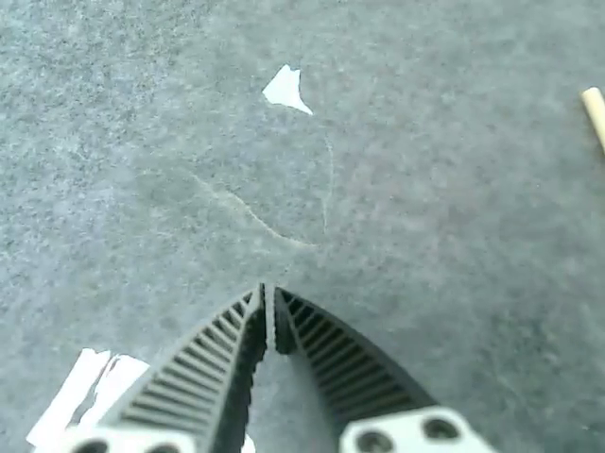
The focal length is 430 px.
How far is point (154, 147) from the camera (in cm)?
15.9
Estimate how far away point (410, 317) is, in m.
0.14
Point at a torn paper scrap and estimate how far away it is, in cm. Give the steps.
Position in the image: (285, 90)
Edges: (286, 106), (296, 69)
Apparent size = sqrt((296 - 286)^2 + (106 - 69)^2) = 38 px
Physical size: about 1.5 cm
Depth = focal length * physical size / apparent size = 430 * 1.5 / 38 = 17.0 cm
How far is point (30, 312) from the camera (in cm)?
14.7
